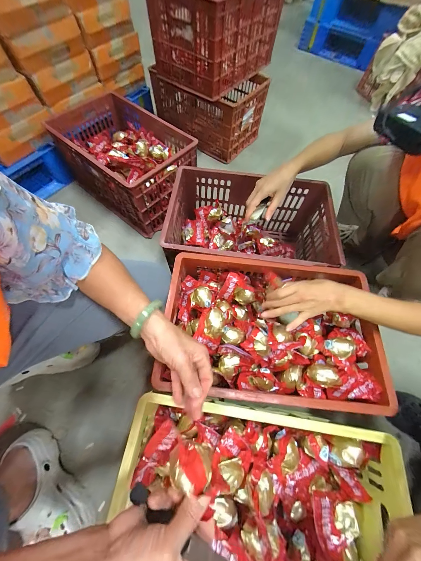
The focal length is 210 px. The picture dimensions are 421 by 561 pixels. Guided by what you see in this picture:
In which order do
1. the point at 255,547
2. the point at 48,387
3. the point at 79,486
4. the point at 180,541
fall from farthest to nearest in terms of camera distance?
the point at 48,387
the point at 79,486
the point at 255,547
the point at 180,541

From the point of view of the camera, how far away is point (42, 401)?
582 mm

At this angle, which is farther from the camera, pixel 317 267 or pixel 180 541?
pixel 317 267

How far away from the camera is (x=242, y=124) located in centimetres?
93.3

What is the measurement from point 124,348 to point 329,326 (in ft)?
1.877

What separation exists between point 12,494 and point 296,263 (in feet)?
2.468

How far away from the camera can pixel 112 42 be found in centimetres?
82.8

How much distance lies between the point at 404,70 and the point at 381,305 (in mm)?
1538

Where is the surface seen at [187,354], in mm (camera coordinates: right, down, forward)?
(-34, 112, 318)

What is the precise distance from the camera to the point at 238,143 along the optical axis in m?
1.016

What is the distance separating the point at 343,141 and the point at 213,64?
56.1 cm

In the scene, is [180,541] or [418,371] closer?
[180,541]

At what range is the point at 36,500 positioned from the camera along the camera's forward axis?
0.416 meters

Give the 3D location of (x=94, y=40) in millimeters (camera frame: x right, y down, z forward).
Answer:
(-406, -844, 739)

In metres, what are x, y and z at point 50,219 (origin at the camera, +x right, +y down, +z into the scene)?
(-0.214, -0.082, 0.282)

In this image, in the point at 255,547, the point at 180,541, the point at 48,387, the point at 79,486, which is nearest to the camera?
the point at 180,541

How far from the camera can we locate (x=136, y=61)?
92.3 centimetres

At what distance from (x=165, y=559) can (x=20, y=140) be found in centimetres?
115.1

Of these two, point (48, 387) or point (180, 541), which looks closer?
point (180, 541)

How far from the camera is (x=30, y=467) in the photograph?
450 mm

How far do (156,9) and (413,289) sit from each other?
1135mm

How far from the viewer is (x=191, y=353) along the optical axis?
0.323 m

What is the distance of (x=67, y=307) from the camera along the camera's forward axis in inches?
14.89
